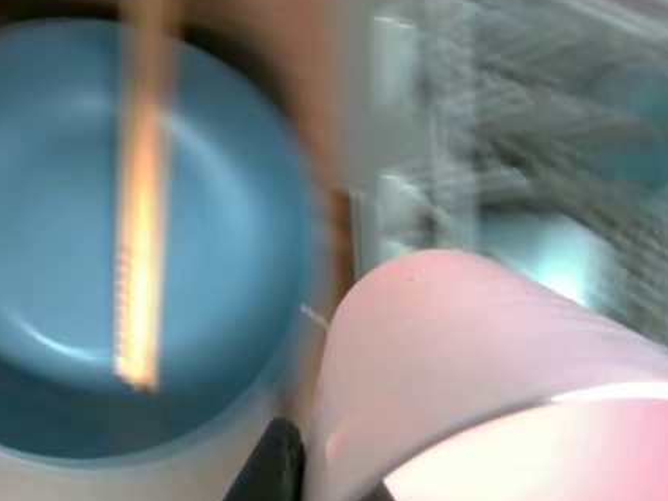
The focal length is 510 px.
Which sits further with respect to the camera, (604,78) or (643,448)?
(604,78)

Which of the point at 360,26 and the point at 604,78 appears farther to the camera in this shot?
the point at 604,78

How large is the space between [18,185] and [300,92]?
18.2 centimetres

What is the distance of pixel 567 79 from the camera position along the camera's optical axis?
1.532 feet

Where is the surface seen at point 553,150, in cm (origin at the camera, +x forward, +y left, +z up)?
(47.3, -19.5, 8.9)

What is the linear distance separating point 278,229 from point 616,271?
0.391 meters

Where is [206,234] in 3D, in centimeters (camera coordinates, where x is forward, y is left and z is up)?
(29.5, 7.5, 0.9)

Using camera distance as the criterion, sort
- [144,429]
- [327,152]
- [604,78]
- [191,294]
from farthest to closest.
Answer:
[604,78]
[327,152]
[191,294]
[144,429]

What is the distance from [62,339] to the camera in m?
0.251

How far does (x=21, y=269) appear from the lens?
24.1cm

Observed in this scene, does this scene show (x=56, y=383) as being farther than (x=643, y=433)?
Yes

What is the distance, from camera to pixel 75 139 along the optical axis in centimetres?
25.5

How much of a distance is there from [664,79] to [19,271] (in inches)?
19.72

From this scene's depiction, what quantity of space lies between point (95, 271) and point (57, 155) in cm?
6.1

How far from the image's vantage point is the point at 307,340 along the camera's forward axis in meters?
0.337

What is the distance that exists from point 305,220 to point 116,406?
5.47 inches

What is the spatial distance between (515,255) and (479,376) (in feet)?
0.930

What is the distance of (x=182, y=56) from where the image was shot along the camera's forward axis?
251 mm

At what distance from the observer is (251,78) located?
32.1 centimetres

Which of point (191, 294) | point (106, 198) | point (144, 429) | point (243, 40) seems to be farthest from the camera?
point (243, 40)

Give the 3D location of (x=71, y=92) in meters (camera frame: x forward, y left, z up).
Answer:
(0.244, 0.129, 0.077)

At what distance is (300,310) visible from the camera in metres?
0.281

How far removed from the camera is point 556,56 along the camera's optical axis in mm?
452
